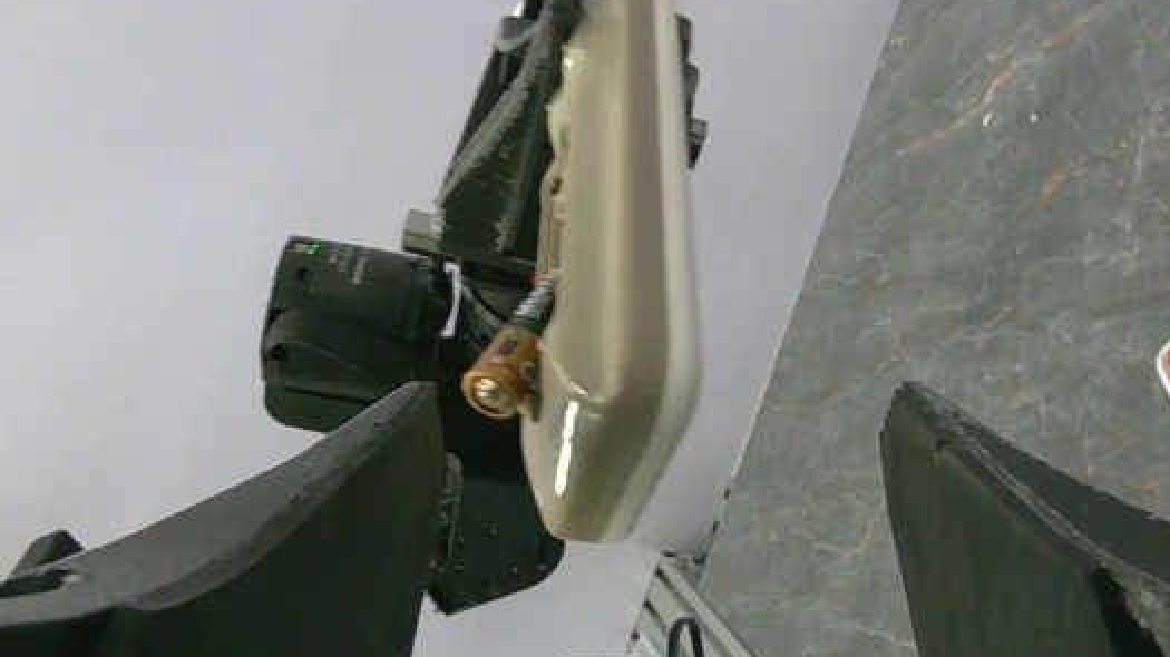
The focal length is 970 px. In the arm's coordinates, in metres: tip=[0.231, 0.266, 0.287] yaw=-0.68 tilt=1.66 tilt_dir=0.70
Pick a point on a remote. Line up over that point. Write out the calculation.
Remote: at (625, 248)
Spot straight below the gripper: (662, 400)
Offset right in the picture: about 0.009 m (measured in the arm's xy plane; from this camera angle, the point appears left of the landing spot)
Offset up in the picture: about 0.022 m
Picture right, in the arm's axes = (cos(yaw), sin(yaw)) = (cos(-0.68), sin(-0.68)) = (0.778, -0.629)
Picture up, in the arm's axes = (-sin(yaw), cos(yaw)) = (0.629, 0.778)
Move = offset right * picture right + offset up * picture up = 0.009 * (0.778, -0.629) + 0.022 * (0.629, 0.778) = (0.021, 0.011) m
Target = tip + move = (0.231, 0.266) + (0.021, 0.011) = (0.252, 0.277) m
Distance to move = sqrt(0.021^2 + 0.011^2) = 0.024 m
Lined up before moving (within 0.02 m)? 0.024 >= 0.02, so no
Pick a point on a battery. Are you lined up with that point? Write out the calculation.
Battery: at (504, 381)
Spot straight below the gripper: (662, 400)
Offset right in the picture: about -0.018 m
Offset up in the picture: about 0.011 m
Picture right, in the arm's axes = (cos(yaw), sin(yaw)) = (cos(-0.68), sin(-0.68)) = (0.778, -0.629)
Picture up, in the arm's axes = (-sin(yaw), cos(yaw)) = (0.629, 0.778)
Move = offset right * picture right + offset up * picture up = -0.018 * (0.778, -0.629) + 0.011 * (0.629, 0.778) = (-0.007, 0.020) m
Target = tip + move = (0.231, 0.266) + (-0.007, 0.020) = (0.224, 0.286) m
Distance to move = sqrt((-0.007)^2 + 0.020^2) = 0.021 m
Lined up (within 0.02 m)? 0.021 >= 0.02, so no
